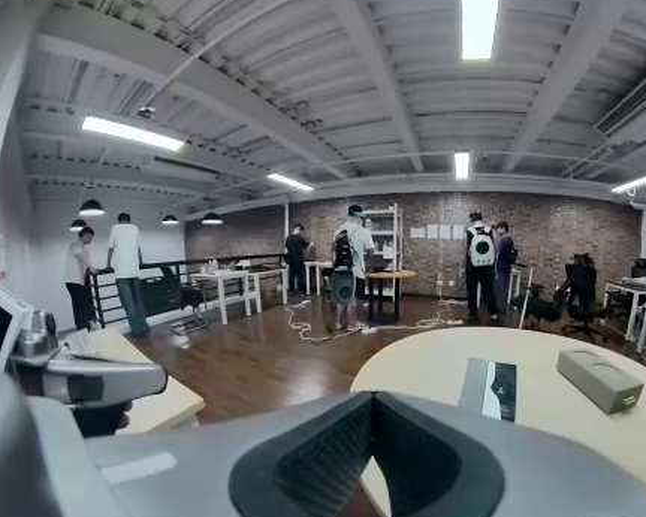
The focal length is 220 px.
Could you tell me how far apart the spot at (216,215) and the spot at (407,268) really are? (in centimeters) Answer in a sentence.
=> The vector from the spot at (216,215) to the spot at (407,268) has a length of 472.8 cm.
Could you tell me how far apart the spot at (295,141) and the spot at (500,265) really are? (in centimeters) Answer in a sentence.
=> The vector from the spot at (295,141) to the spot at (500,265) has a length of 365.1 cm.
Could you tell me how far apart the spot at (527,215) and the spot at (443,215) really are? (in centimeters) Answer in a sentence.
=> The vector from the spot at (527,215) to the spot at (443,215) has a length of 173.4 cm.
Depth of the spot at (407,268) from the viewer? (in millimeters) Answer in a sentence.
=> The spot at (407,268) lies at roughly 4575 mm from the camera.
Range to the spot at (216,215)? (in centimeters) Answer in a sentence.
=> In camera coordinates, the spot at (216,215) has a depth of 555.9 cm.
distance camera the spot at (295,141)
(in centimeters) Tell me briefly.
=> The depth of the spot at (295,141) is 313.2 cm.
